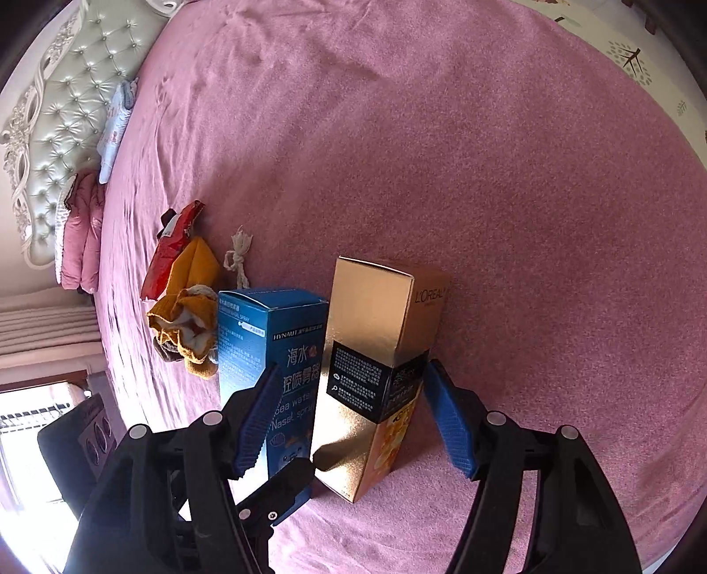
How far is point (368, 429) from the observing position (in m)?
0.107

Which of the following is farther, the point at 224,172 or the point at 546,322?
the point at 224,172

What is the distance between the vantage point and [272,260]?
0.182m

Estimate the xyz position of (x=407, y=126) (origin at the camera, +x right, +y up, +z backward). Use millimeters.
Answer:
(30, 93, -125)

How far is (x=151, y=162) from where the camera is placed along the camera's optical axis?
351mm

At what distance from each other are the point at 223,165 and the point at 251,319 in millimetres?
175

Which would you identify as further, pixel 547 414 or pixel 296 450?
pixel 296 450

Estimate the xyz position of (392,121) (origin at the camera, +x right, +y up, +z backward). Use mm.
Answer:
(23, 100, -129)

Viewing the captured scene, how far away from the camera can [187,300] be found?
14.0cm

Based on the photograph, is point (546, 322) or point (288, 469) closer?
point (546, 322)

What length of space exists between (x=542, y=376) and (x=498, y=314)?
0.038 meters

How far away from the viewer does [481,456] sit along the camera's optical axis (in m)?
0.064

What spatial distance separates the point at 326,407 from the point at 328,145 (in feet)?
0.497

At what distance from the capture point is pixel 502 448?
6.2cm

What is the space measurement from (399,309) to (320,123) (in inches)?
5.59

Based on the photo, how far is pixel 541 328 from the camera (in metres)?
0.099

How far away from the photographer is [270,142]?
0.180m

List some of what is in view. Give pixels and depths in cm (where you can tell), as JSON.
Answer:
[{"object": "padded headboard", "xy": [53, 111]}, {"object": "gold box", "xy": [376, 353], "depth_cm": 10.1}]
